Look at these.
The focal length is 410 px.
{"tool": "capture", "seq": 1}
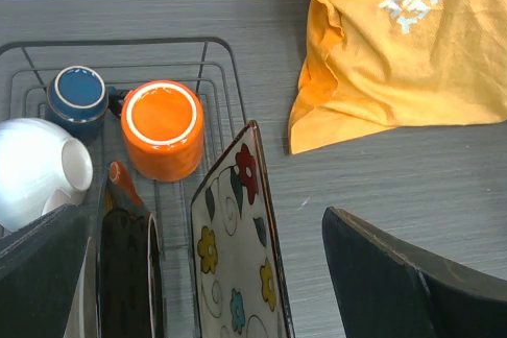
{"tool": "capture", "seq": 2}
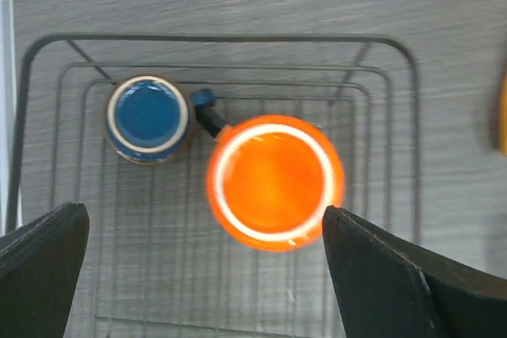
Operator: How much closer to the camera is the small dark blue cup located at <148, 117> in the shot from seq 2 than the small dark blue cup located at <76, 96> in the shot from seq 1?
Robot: 15 cm
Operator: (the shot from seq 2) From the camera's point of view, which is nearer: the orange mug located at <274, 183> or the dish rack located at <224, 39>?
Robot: The orange mug
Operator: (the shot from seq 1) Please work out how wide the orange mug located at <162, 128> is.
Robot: About 8 cm
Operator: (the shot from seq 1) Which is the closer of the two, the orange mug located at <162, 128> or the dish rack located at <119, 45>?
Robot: The orange mug
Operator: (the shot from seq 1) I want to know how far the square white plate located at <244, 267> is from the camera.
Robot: About 30 cm
